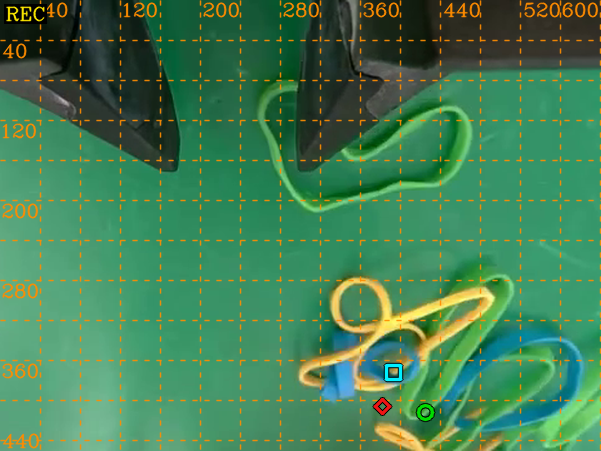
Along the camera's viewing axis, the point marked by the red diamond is 7.5 inches out.
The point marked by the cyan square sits 6.5 inches from the camera.
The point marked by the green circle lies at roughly 7.2 inches from the camera.
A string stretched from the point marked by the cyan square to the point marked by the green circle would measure 1.4 inches.
